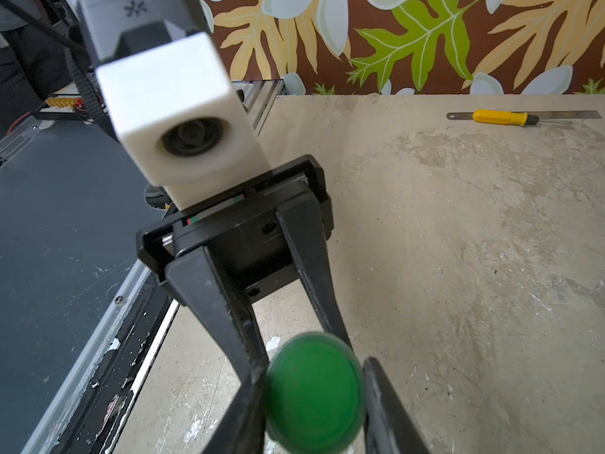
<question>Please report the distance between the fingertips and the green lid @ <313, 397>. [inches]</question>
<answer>around 0.4 inches</answer>
